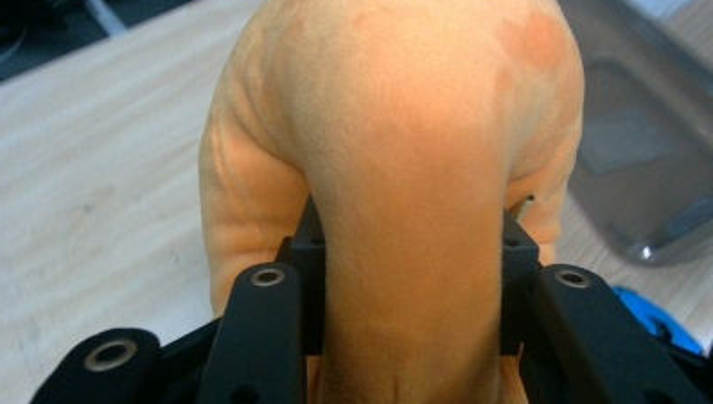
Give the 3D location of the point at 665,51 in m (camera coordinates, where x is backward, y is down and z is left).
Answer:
(-0.354, -0.139, -0.285)

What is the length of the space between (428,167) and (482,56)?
24 millimetres

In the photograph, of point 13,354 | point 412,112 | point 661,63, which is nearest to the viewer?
point 412,112

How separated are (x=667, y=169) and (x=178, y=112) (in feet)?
1.288

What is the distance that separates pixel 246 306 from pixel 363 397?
3.0cm

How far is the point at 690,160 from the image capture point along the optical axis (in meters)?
0.284

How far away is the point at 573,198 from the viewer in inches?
10.69

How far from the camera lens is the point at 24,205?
0.975ft

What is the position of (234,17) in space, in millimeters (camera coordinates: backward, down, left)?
(-422, -200, 132)

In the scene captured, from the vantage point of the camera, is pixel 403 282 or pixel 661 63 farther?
pixel 661 63

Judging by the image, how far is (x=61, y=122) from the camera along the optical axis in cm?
34.6

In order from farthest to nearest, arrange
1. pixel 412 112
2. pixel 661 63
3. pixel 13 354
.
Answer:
1. pixel 661 63
2. pixel 13 354
3. pixel 412 112

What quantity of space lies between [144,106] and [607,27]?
44.6 centimetres

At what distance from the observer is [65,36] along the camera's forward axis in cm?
156.0

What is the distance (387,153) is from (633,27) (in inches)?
17.16

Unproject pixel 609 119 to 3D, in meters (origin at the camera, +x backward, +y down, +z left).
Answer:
(-0.310, -0.067, -0.204)

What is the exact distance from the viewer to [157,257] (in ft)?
0.870

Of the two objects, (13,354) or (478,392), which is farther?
(13,354)

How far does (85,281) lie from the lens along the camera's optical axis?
258mm

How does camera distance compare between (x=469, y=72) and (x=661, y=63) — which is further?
(x=661, y=63)

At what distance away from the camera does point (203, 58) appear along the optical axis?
38.4 centimetres

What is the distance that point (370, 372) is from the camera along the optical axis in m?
0.074

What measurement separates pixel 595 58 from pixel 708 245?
0.192m
